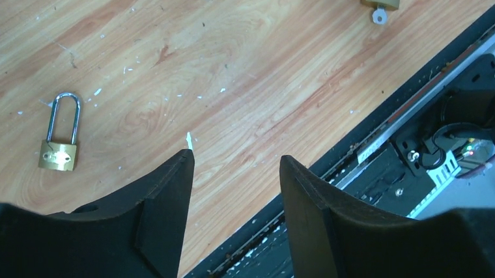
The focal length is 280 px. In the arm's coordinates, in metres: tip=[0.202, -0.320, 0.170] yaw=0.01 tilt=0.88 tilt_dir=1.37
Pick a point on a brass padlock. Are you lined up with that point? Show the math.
Brass padlock: at (58, 153)
Going straight down, the gripper lands at: (199, 138)
Gap right in the picture ≈ -0.132 m
Gap up in the picture ≈ -0.014 m
Picture right, in the arm's axes = (cos(yaw), sin(yaw)) = (cos(0.01), sin(0.01)) = (1.000, 0.010)
Picture up, in the arm's axes = (-sin(yaw), cos(yaw)) = (-0.010, 1.000)
Move = gap right × picture right + gap up × picture up = -0.132 × (1.000, 0.010) + (-0.014) × (-0.010, 1.000) = (-0.132, -0.015) m
New position = tip + move = (0.202, -0.320) + (-0.132, -0.015) = (0.070, -0.335) m
Distance to move = √((-0.132)² + (-0.015)²) = 0.133 m
Lined up (within 0.02 m)? 0.133 ≥ 0.02, so no
